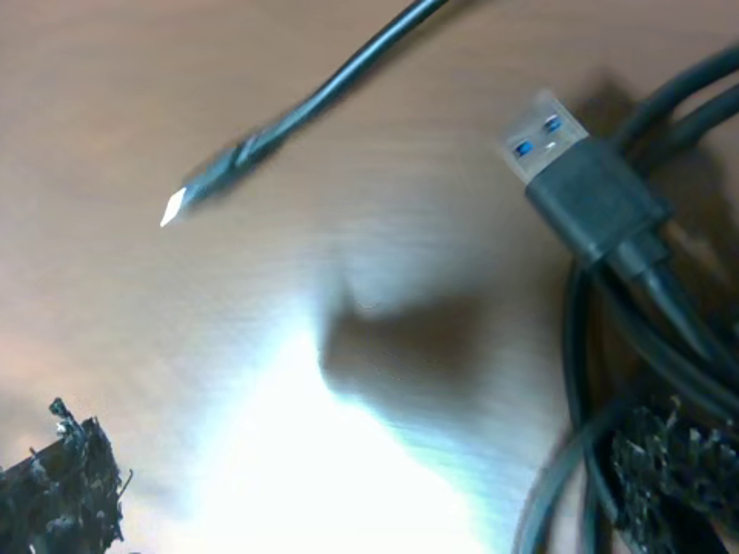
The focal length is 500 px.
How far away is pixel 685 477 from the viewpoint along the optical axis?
7.6 cm

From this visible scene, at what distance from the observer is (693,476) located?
0.075 meters

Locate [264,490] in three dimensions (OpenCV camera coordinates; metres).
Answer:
(-0.031, 0.062, 0.143)

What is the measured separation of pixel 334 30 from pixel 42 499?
0.392 ft

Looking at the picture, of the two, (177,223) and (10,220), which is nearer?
(177,223)

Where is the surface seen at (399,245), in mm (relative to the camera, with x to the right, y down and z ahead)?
(7, -8, 125)

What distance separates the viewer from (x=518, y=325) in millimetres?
115

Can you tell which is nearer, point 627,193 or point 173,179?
point 627,193

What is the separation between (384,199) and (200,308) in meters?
0.066

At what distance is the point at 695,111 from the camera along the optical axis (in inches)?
3.90

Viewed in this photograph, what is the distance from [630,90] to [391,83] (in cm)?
5.3

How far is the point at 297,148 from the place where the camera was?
0.134 m

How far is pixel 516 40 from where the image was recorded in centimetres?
11.2

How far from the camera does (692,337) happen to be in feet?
0.289

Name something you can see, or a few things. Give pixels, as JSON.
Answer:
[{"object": "black cables", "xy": [631, 217]}]

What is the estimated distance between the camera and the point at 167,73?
5.92 inches

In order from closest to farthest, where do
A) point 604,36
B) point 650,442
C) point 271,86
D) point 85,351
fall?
point 650,442, point 604,36, point 271,86, point 85,351

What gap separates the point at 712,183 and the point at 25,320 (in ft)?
0.708
